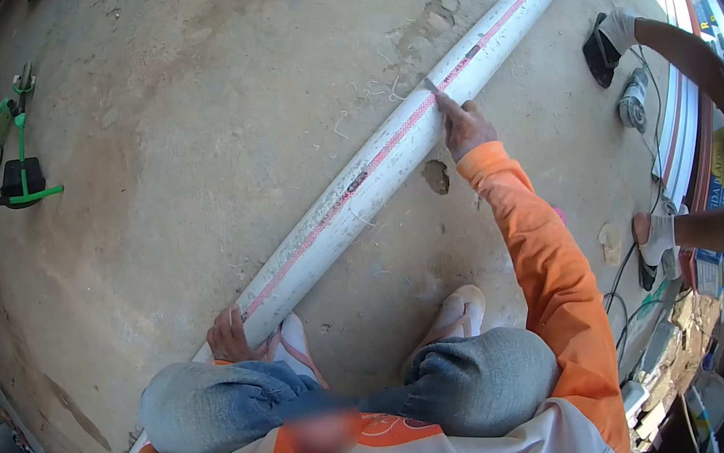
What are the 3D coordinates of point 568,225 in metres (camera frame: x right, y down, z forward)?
(0.453, -0.004, 0.518)

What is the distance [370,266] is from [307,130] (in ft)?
0.906

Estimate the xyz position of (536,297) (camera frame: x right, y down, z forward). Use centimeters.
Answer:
(20.8, 8.2, 29.2)

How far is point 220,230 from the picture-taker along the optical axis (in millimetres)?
529

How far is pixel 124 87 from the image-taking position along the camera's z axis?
485 mm

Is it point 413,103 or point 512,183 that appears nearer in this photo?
point 512,183

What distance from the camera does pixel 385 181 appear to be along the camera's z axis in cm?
43.3

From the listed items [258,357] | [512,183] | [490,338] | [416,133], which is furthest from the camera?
[258,357]

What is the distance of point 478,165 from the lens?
36.0 cm

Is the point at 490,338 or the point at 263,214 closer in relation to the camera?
the point at 490,338

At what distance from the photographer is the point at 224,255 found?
21.11 inches

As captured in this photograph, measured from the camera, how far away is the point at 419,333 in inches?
21.57

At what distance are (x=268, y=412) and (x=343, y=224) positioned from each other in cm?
28.3

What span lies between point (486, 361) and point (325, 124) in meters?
0.459

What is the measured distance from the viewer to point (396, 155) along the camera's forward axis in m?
0.428

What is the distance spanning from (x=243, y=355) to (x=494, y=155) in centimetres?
51.7

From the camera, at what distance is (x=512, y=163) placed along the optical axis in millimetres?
350

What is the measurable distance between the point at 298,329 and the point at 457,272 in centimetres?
32.6

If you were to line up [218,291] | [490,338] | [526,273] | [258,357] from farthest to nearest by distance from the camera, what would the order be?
1. [218,291]
2. [258,357]
3. [526,273]
4. [490,338]

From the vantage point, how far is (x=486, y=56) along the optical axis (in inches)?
16.11

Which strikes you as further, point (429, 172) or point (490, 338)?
point (429, 172)

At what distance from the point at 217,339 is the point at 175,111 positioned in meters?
0.480

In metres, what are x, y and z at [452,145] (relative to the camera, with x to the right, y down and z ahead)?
(0.127, -0.112, 0.378)
